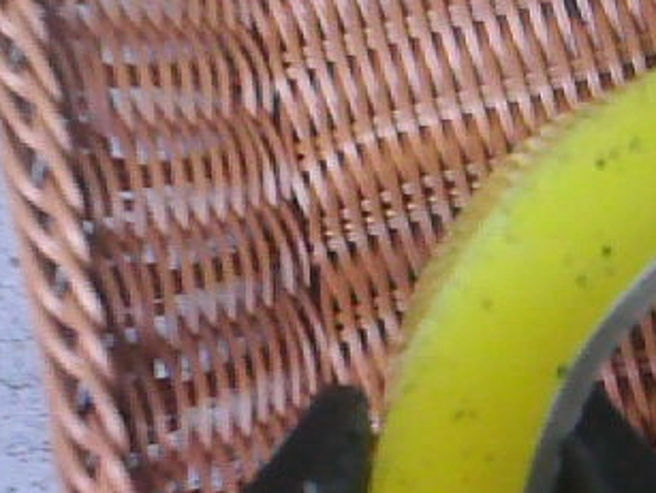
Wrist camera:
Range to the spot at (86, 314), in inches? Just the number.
8.0
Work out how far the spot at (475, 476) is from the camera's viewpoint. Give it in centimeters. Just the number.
10.1
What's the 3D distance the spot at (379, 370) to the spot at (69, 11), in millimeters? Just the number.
99
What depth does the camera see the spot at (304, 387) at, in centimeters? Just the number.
23.4
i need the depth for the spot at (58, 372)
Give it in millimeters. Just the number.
204
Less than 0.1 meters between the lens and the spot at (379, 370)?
No.
